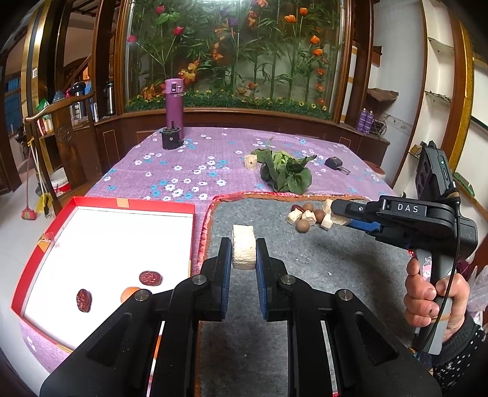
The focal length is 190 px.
Find a purple flask and give the pixel. Answer: x=174, y=105
Is there a black key fob in this image? Answer: Yes.
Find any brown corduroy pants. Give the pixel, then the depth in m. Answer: This photo doesn't show any brown corduroy pants.
